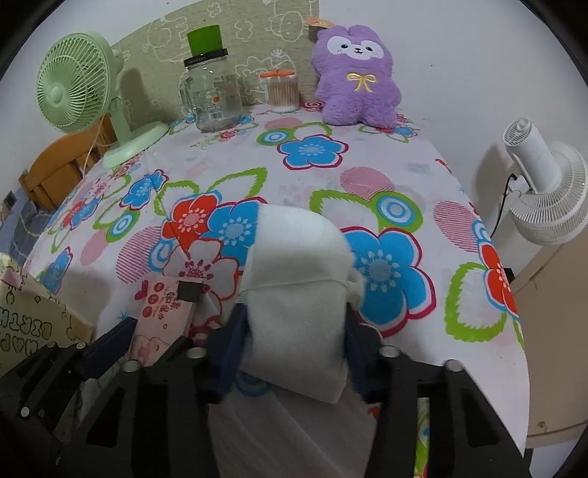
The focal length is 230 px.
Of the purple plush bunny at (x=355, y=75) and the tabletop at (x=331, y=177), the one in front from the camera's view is the tabletop.
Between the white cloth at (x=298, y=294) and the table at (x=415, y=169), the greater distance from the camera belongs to the table.
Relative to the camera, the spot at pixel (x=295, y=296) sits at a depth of 0.105 m.
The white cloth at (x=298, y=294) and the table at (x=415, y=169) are 0.209 m apart.
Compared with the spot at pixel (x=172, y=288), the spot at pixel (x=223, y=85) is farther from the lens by 0.130 m.
